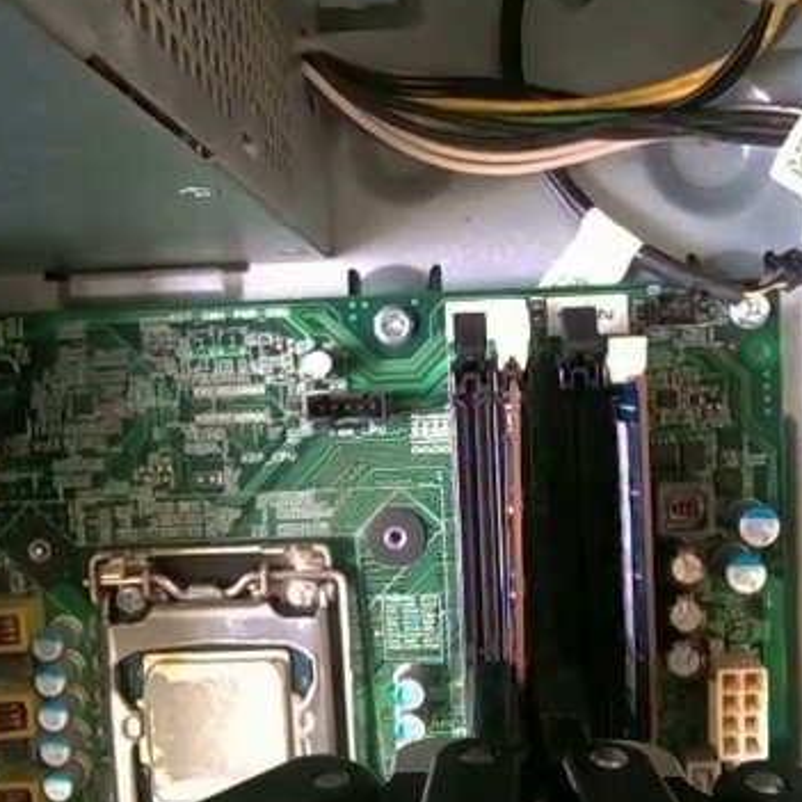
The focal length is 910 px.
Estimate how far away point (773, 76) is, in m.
0.183
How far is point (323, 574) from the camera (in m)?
0.184
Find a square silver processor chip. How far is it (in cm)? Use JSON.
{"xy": [215, 707], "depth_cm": 18.4}
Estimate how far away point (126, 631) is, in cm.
18.4
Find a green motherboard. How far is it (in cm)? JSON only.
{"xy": [65, 570], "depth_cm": 18.8}
